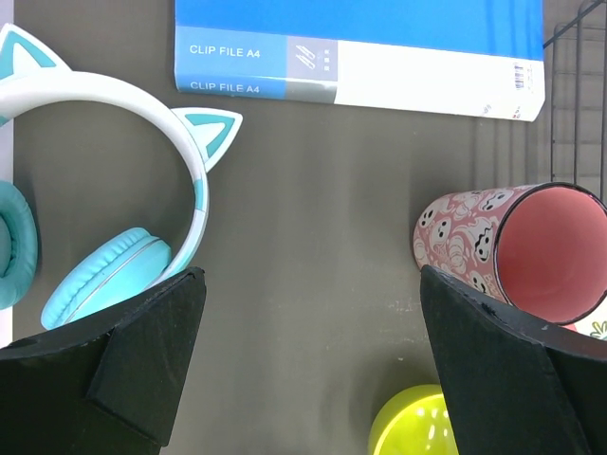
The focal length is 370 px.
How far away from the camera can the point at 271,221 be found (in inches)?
12.23

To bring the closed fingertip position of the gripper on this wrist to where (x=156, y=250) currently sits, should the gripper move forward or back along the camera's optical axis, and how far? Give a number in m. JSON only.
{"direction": "forward", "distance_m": 0.101}

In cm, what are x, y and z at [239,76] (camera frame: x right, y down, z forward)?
(-5.3, -11.8, 28.6)

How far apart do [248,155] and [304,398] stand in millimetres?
213

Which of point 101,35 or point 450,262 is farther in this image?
point 101,35

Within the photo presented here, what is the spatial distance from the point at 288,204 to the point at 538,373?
0.254 metres

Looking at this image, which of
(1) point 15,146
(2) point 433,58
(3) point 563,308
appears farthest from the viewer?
(2) point 433,58

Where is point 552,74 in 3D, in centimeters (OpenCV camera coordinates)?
(23.0, -14.5, 34.5)

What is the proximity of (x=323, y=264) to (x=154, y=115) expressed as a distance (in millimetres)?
177

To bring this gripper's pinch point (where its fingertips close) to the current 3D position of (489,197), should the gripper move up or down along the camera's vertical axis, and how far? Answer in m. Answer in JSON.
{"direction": "up", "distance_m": 0.039}

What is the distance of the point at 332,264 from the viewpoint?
32.0cm

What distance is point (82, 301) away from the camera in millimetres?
218

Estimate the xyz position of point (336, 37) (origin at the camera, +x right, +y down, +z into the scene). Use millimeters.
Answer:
(23, -157, 303)

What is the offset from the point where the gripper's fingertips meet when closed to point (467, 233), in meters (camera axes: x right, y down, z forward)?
(0.104, -0.015, 0.094)

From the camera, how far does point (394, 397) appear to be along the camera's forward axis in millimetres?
311

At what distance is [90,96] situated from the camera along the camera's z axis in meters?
0.266

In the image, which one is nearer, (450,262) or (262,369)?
(450,262)

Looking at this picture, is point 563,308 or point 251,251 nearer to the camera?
point 563,308

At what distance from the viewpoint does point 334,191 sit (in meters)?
0.318

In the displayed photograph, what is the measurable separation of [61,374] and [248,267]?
0.243 metres

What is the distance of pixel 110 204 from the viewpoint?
0.291 meters

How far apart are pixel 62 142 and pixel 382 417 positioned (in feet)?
1.086

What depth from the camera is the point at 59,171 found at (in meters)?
0.285

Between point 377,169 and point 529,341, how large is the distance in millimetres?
260

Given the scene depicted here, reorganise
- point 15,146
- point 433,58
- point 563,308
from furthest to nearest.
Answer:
point 433,58, point 15,146, point 563,308

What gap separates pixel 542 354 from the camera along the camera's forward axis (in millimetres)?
69

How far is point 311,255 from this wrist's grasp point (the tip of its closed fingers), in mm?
167
